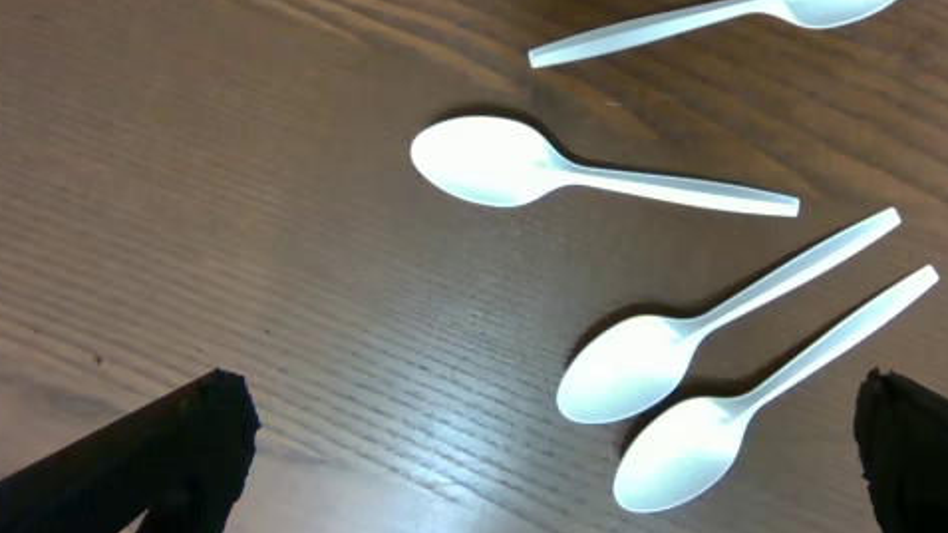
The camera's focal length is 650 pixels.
Operator: Looking at this photo, what's the depth of the white spoon at (676, 460), in inches? No need to be exact. Leave out the unit.
Robot: 11
Operator: What's the left-right and up-down distance between where the gripper is pointing and the white spoon at (676, 460), in inches? No need to be exact.
Robot: 2 right / 6 down
